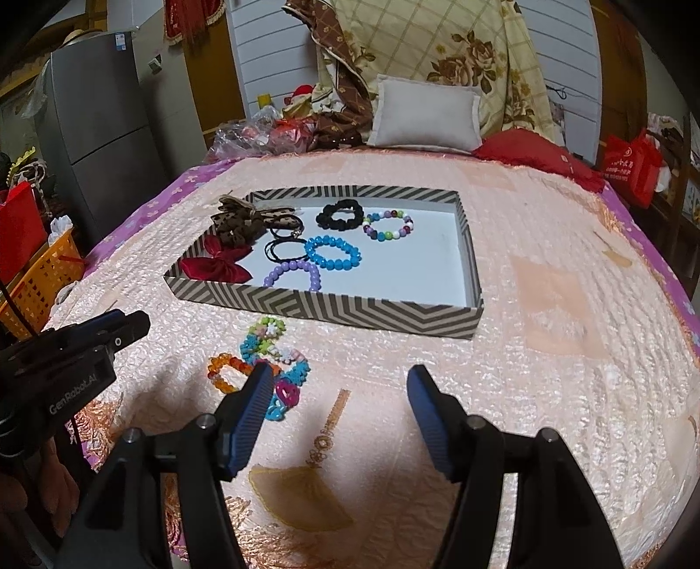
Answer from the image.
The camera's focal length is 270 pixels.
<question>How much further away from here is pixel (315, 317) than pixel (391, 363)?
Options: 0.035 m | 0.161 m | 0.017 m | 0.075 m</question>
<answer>0.035 m</answer>
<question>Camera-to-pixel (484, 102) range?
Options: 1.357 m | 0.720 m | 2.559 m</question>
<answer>0.720 m</answer>
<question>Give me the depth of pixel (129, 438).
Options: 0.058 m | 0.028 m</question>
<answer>0.058 m</answer>
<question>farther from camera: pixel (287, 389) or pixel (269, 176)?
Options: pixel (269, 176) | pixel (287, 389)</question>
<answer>pixel (269, 176)</answer>
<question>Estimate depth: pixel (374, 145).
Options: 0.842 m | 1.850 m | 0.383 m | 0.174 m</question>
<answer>0.842 m</answer>
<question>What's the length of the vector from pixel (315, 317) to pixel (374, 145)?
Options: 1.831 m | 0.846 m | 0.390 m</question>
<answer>0.846 m</answer>
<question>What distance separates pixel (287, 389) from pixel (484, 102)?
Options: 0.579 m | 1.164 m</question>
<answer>1.164 m</answer>
